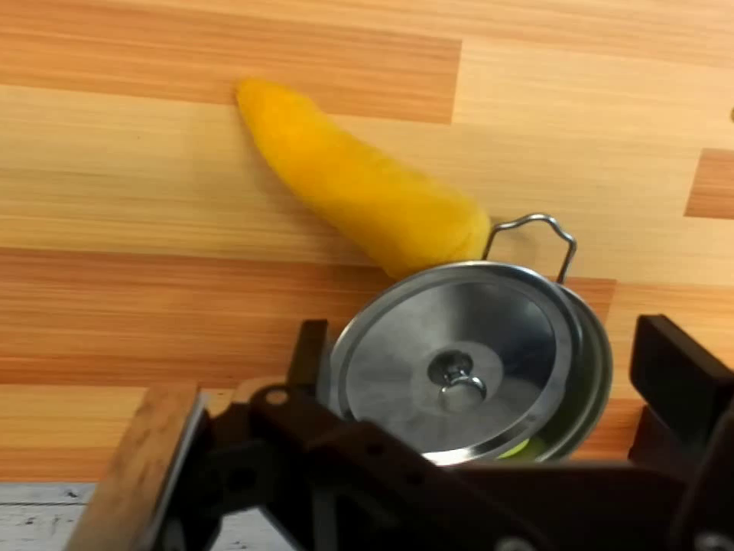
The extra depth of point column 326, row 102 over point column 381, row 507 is 12.9 centimeters.
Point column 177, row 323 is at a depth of 23.8 centimeters.
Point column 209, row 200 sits 22.2 centimeters from the camera.
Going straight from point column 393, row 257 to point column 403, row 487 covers 11.0 centimeters.
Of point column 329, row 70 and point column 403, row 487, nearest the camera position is point column 403, row 487.
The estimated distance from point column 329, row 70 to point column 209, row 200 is 6.8 centimeters.
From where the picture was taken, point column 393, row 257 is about 18.3 centimeters away.
